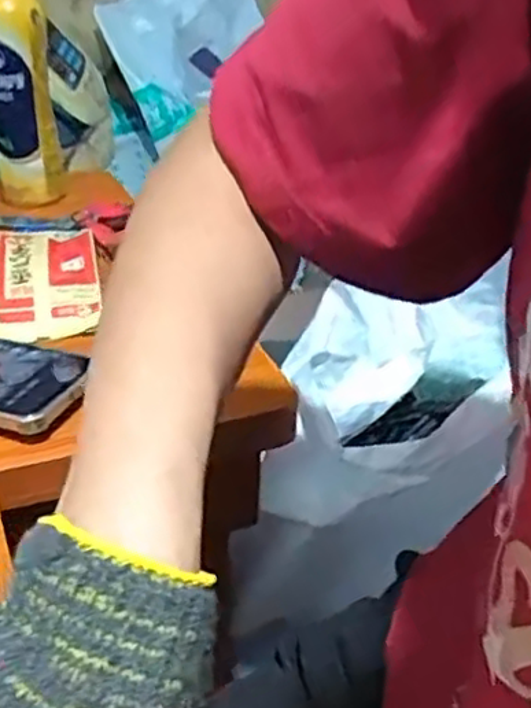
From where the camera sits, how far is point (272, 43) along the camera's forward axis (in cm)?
30.1

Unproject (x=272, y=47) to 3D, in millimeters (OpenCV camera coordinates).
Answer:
(1, -104, 301)

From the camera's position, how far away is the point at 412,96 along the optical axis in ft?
0.847

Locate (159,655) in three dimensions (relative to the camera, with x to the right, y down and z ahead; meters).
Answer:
(-0.029, 0.082, 0.213)

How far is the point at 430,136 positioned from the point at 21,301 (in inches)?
16.30

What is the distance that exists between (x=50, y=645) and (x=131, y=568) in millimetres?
30

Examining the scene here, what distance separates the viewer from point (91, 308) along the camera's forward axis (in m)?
0.609

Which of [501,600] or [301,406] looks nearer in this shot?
[501,600]

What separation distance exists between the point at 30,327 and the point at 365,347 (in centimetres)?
27.8

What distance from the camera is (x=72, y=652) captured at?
208mm

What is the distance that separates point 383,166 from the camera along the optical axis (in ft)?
0.905

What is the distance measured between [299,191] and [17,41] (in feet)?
1.792

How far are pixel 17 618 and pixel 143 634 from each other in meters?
0.038

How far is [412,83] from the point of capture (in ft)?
0.837

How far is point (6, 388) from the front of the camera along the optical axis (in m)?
0.492

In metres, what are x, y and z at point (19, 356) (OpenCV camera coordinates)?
(-0.162, 0.002, 0.529)

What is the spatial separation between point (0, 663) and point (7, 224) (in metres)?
0.578

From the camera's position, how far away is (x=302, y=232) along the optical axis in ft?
1.014

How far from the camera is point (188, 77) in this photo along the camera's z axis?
183.4cm
